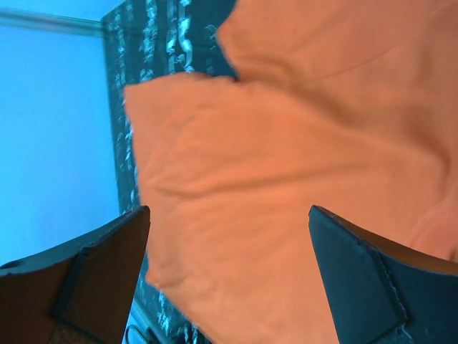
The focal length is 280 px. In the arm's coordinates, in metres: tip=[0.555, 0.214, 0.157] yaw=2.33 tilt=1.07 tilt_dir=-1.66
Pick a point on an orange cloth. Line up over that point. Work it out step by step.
Orange cloth: at (338, 120)
Spot straight below the gripper: (354, 182)
Offset right in the picture ≈ -0.015 m
Offset up in the picture ≈ 0.051 m
Picture right, in the arm's axes = (cos(yaw), sin(yaw)) = (cos(2.33), sin(2.33)) = (-0.688, 0.725)
Picture up, in the arm's axes = (-sin(yaw), cos(yaw)) = (-0.725, -0.688)
Move = offset right × picture right + offset up × picture up = -0.015 × (-0.688, 0.725) + 0.051 × (-0.725, -0.688) = (-0.027, -0.046) m
Target = tip + move = (0.555, 0.214) + (-0.027, -0.046) = (0.528, 0.168) m
Length of the move = √((-0.027)² + (-0.046)²) = 0.053 m
Lined up before the move (within 0.02 m)? 0.053 ≥ 0.02, so no
